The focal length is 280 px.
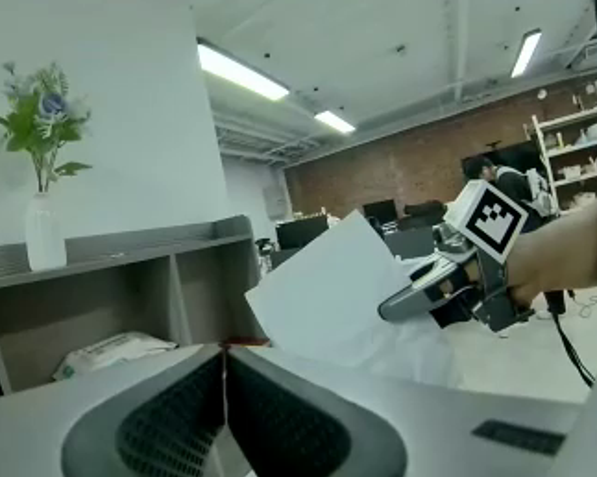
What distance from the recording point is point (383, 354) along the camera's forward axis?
14.00 inches

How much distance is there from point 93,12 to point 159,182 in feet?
1.688

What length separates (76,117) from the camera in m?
0.278

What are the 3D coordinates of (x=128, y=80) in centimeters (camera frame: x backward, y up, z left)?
(-55.4, 40.7, 41.7)

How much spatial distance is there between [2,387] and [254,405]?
0.384m

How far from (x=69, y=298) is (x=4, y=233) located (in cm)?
16.7

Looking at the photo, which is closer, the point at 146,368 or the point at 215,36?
the point at 146,368

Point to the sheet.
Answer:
(326, 294)

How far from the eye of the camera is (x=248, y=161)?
4.615 meters

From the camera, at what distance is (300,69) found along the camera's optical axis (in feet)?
9.597

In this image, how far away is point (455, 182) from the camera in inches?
188.11

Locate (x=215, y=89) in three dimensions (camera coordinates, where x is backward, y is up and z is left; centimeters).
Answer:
(-277.4, 168.4, 87.7)

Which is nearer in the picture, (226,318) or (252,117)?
(226,318)

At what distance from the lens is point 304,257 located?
14.25 inches

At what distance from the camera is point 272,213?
4854mm

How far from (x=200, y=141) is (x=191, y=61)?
30.9 cm

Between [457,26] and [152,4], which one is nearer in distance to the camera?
[152,4]

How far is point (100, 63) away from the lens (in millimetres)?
483
